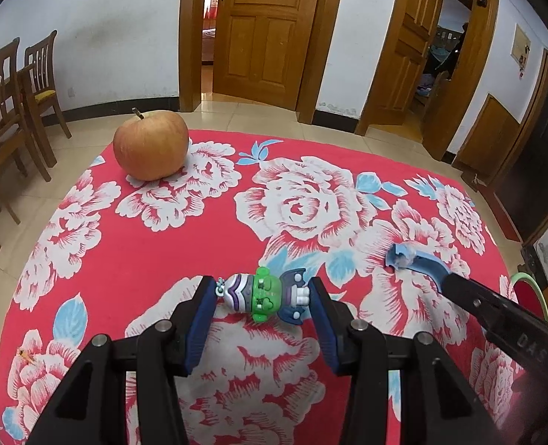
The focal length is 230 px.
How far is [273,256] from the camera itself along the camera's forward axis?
0.160 m

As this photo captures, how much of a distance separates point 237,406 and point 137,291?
9.3 centimetres

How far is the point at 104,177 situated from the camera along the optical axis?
188 mm

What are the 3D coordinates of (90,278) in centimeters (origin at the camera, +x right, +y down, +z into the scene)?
(-12.9, 4.0, 12.0)

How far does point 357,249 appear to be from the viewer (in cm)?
17.5

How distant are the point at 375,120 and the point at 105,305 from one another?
2.243 m

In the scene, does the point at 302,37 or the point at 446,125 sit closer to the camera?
the point at 302,37

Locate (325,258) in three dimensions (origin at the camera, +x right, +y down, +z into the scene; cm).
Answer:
(3.8, 2.7, 16.5)

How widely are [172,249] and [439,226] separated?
0.890 ft

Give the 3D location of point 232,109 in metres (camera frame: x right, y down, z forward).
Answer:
(-0.311, -0.859, 1.570)

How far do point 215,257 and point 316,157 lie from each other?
16.7 cm

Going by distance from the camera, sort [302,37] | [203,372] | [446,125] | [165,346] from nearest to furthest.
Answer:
[165,346] → [203,372] → [302,37] → [446,125]

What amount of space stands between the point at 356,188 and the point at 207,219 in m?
0.152

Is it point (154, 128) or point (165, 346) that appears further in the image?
point (154, 128)

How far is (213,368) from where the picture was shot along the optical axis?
10.4 centimetres

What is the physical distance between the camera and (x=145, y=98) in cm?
134.9

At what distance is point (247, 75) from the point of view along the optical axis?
1.586 m

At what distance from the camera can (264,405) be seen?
9.5 cm

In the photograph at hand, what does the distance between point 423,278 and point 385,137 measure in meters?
1.919

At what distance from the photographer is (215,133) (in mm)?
261

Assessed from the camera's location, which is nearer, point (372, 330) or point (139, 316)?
point (372, 330)

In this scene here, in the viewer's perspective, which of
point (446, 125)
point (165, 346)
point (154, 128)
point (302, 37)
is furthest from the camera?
point (446, 125)

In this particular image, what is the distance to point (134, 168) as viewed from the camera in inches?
6.48
